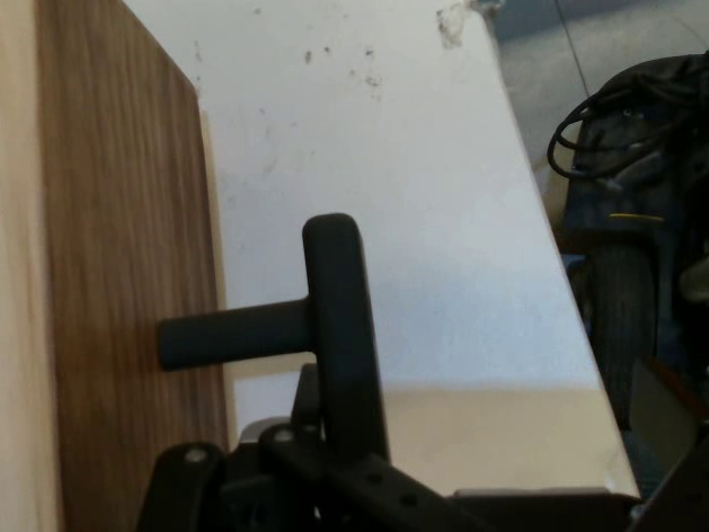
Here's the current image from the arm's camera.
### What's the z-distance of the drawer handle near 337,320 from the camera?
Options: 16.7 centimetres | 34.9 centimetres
16.7 centimetres

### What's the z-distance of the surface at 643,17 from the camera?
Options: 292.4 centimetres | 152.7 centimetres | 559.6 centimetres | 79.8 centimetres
79.8 centimetres

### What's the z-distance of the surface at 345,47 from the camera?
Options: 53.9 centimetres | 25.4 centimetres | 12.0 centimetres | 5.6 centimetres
25.4 centimetres

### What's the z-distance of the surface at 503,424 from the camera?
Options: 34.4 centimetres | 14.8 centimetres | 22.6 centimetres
22.6 centimetres

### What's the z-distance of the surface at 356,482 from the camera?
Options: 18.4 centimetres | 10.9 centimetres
10.9 centimetres

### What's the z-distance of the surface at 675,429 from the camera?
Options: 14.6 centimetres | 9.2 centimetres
14.6 centimetres

